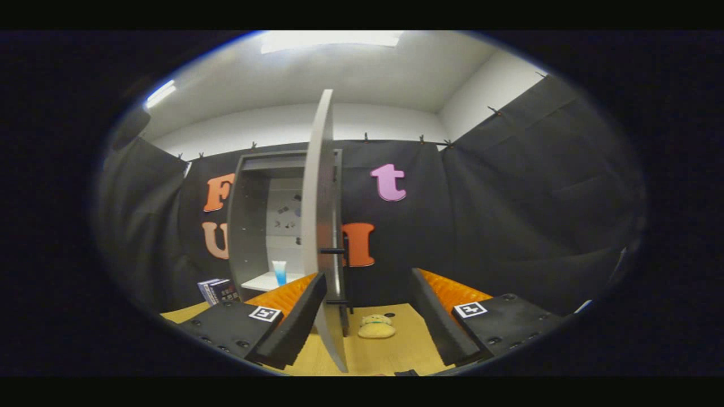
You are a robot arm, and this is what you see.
The estimated depth of the yellow plush toy @ column 376, row 327 from the camera is 59 centimetres.
Of the point at column 443, row 245 and the point at column 385, row 94, the camera is closer to the point at column 443, row 245.
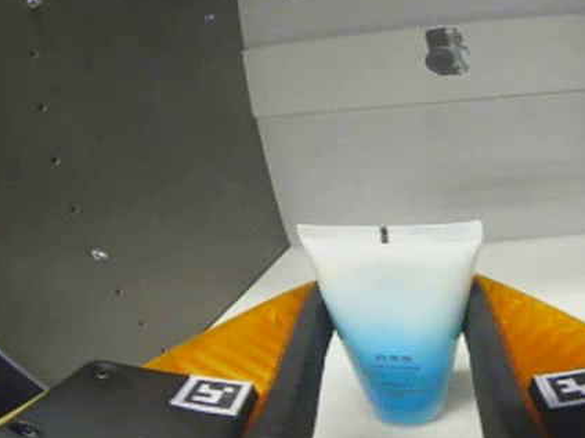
The estimated depth of the open cabinet @ column 50, row 72 from the camera is 21 centimetres.
Of the point at column 170, row 94 and the white-and-blue squeeze tube @ column 396, row 314, the camera is closer to the white-and-blue squeeze tube @ column 396, row 314.
